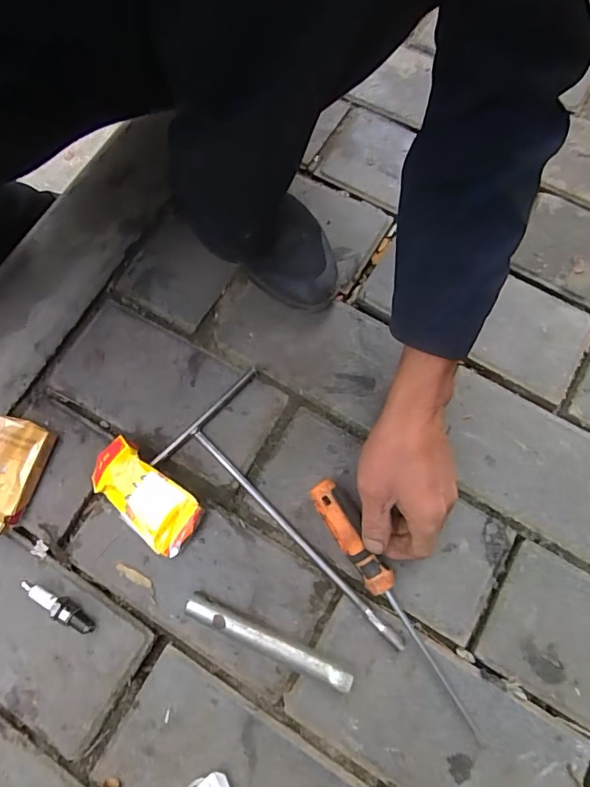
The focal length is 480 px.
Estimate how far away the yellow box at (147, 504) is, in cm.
45.1
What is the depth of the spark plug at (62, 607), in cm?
43.3
